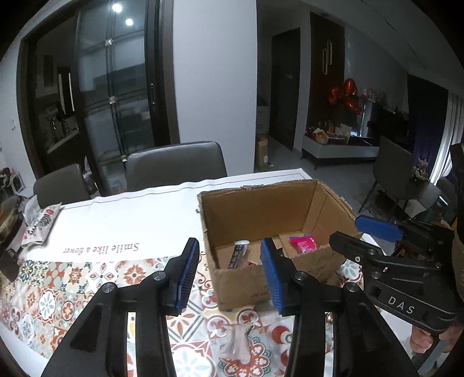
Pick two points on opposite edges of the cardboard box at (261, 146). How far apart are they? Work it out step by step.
Real size ≈ 28.4 cm
Edges: (261, 134), (261, 166)
Size in pixels = 166 - 134 = 32 px
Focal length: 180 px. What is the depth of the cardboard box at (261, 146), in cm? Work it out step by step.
Distance from the camera = focal length * real size / size in pixels = 180 * 28.4 / 32 = 159.8 cm
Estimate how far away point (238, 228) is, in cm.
34.2
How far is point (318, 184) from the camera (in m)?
0.311
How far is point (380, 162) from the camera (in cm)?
107.3
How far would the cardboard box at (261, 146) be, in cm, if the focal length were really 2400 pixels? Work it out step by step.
Distance from the camera = focal length * real size / size in pixels = 2400 * 28.4 / 32 = 2130.0 cm
